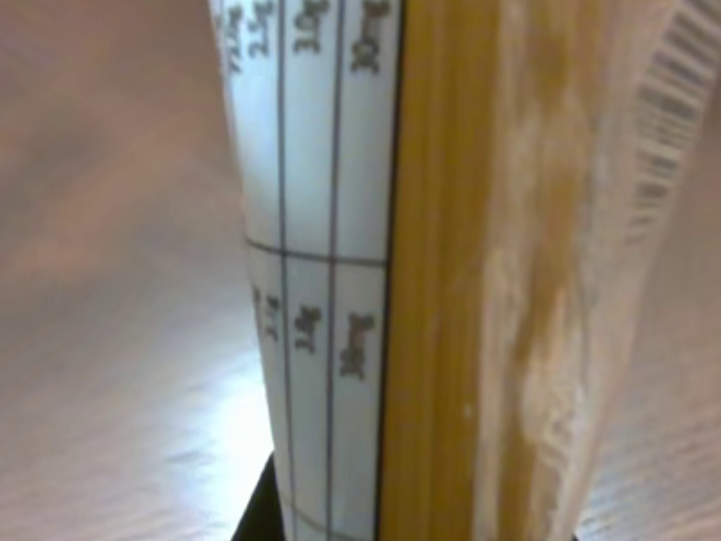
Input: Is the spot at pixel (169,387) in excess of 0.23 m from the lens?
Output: no
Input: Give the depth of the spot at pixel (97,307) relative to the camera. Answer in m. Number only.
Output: 0.139
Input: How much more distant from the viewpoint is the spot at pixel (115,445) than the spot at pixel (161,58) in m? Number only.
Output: 0.025
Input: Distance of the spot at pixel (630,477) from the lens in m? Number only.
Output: 0.132
